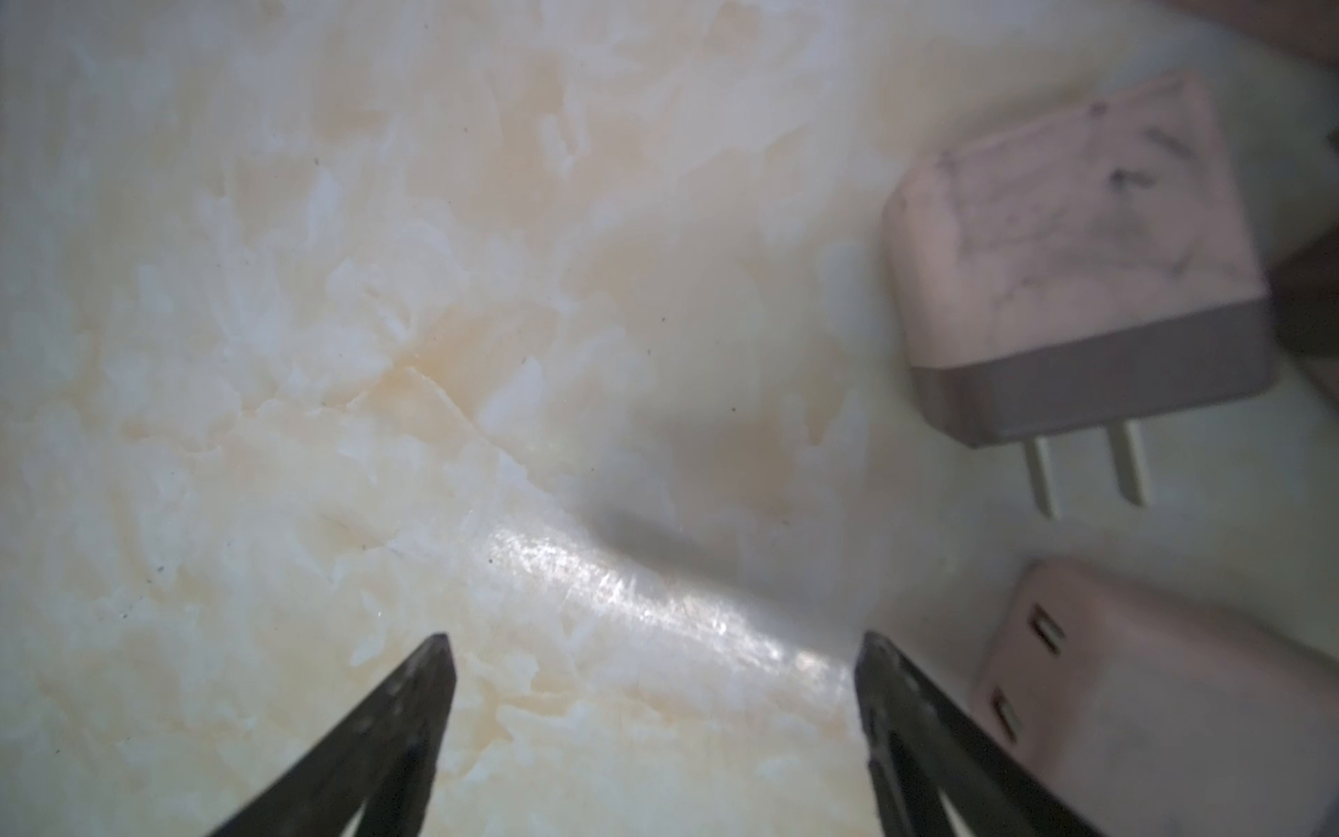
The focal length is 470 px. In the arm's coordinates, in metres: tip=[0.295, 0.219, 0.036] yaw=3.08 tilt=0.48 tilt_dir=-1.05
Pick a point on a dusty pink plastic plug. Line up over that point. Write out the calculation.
Dusty pink plastic plug: at (1073, 239)
Where the gripper would land: (688, 616)
Offset right in the image ≈ 0.063 m
Offset up in the image ≈ 0.076 m
Image right, in the arm's axes = (cos(yaw), sin(yaw)) = (cos(3.08), sin(3.08)) = (-0.998, 0.062)
Image up, in the arm's axes = (-sin(yaw), cos(yaw)) = (-0.062, -0.998)
Move = offset right × image right + offset up × image up = 0.063 × (-0.998, 0.062) + 0.076 × (-0.062, -0.998) = (-0.068, -0.072) m
Target = tip + move = (0.295, 0.219) + (-0.068, -0.072) = (0.227, 0.147) m
Length of the move = √((-0.068)² + (-0.072)²) = 0.099 m
Lined up to begin with (within 0.02 m)? 0.099 ≥ 0.02, so no
